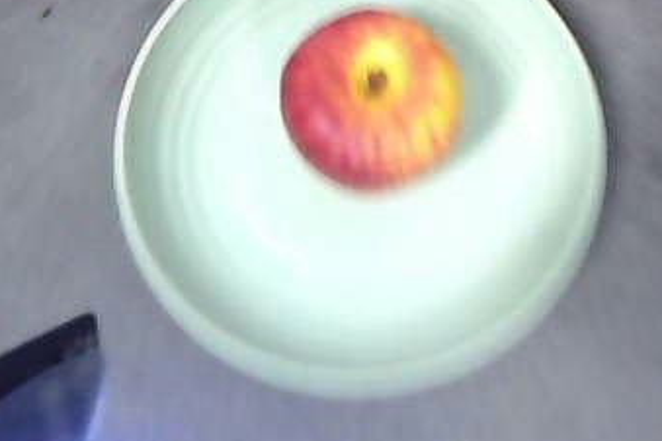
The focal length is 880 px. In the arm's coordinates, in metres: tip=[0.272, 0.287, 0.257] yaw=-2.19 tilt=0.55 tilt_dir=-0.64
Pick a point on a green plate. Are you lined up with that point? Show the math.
Green plate: pixel (331, 289)
Spot straight below the gripper: (404, 332)
Error right in the image ≈ -0.031 m
Error up in the image ≈ 0.018 m
Image right, in the arm's axes = (cos(yaw), sin(yaw)) = (cos(-2.19), sin(-2.19)) = (-0.580, -0.814)
Image up, in the arm's axes = (-sin(yaw), cos(yaw)) = (0.814, -0.580)
Move = error right · image right + error up · image up = -0.031 · (-0.580, -0.814) + 0.018 · (0.814, -0.580) = (0.033, 0.015) m
New position = tip + move = (0.272, 0.287) + (0.033, 0.015) = (0.305, 0.302) m
Length of the move = √(0.033² + 0.015²) = 0.036 m
Lined up (within 0.02 m)? 0.036 ≥ 0.02, so no
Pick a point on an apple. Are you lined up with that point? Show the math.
Apple: pixel (370, 84)
Spot straight below the gripper: (404, 332)
Error right in the image ≈ -0.014 m
Error up in the image ≈ 0.088 m
Image right, in the arm's axes = (cos(yaw), sin(yaw)) = (cos(-2.19), sin(-2.19)) = (-0.580, -0.814)
Image up, in the arm's axes = (-sin(yaw), cos(yaw)) = (0.814, -0.580)
Move = error right · image right + error up · image up = -0.014 · (-0.580, -0.814) + 0.088 · (0.814, -0.580) = (0.080, -0.040) m
New position = tip + move = (0.272, 0.287) + (0.080, -0.040) = (0.352, 0.247) m
Length of the move = √(0.080² + (-0.040)²) = 0.089 m
Lined up (within 0.02 m)? 0.089 ≥ 0.02, so no
